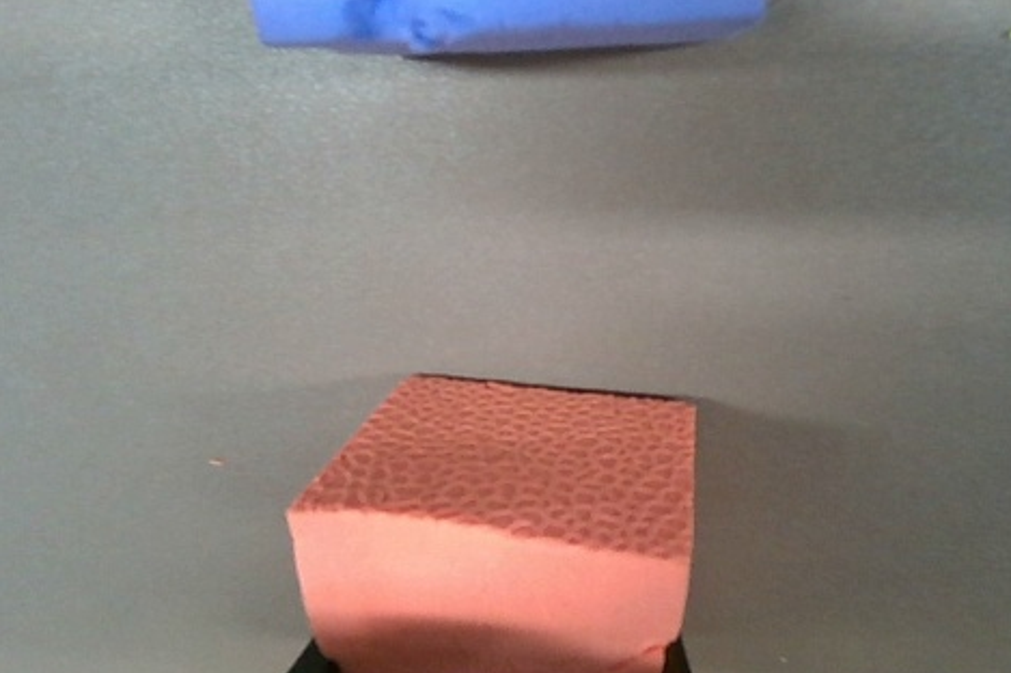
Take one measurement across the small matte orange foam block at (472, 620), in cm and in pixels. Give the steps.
True size ≈ 5.6 cm
Edge pixels: (304, 605), (673, 640)
Size in the image = sqrt((673 - 304)^2 + (640 - 605)^2) = 371 px
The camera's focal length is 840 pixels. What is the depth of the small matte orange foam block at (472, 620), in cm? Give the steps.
Depth = focal length * true size / size in the image = 840 * 5.6 / 371 = 12.7 cm
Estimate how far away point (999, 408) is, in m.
0.163
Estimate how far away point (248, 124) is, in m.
0.161
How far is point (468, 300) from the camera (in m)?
0.168
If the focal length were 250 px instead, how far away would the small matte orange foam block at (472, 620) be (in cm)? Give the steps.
Depth = focal length * true size / size in the image = 250 * 5.6 / 371 = 3.8 cm
